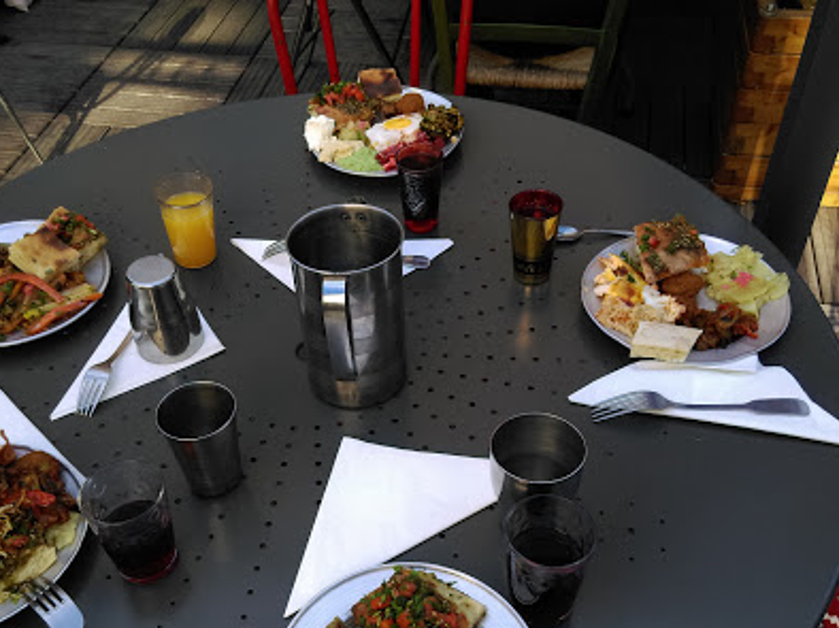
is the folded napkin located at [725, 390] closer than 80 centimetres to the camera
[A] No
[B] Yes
A
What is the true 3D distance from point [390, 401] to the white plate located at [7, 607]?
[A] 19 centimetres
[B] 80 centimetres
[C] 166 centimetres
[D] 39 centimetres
D
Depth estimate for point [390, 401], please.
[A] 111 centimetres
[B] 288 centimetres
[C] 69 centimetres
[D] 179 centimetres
A
